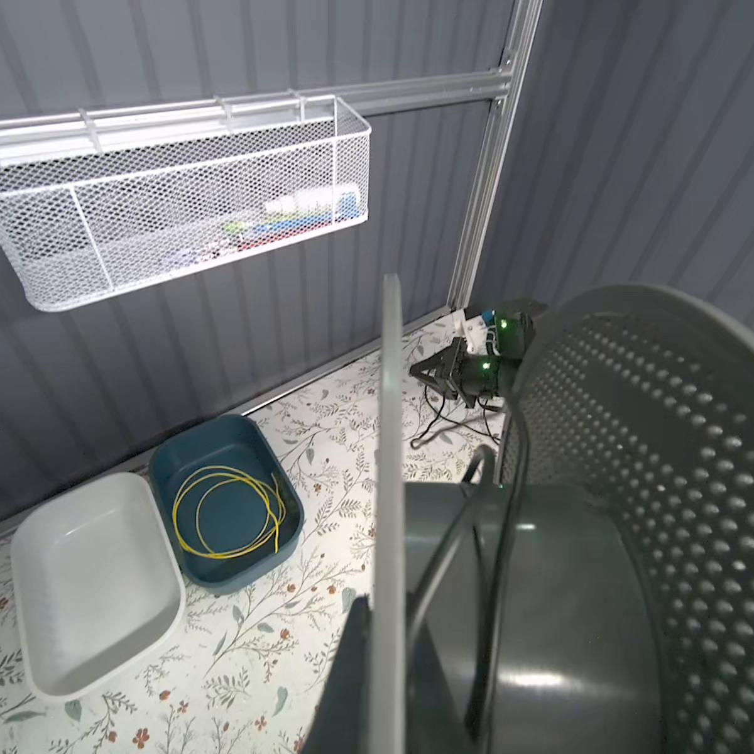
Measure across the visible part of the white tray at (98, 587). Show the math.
Physical size ≈ 22.7 cm
Opposite edges: (58, 497), (118, 671)
Size in pixels = sqrt((118 - 58)^2 + (671 - 497)^2) = 184 px
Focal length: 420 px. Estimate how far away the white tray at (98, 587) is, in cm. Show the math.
Distance from the camera = focal length * physical size / size in pixels = 420 * 22.7 / 184 = 51.8 cm
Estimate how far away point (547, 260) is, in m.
0.85
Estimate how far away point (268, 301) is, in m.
0.72
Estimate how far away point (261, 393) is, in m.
0.83
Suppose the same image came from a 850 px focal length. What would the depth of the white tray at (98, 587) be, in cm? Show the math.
Distance from the camera = focal length * physical size / size in pixels = 850 * 22.7 / 184 = 104.9 cm
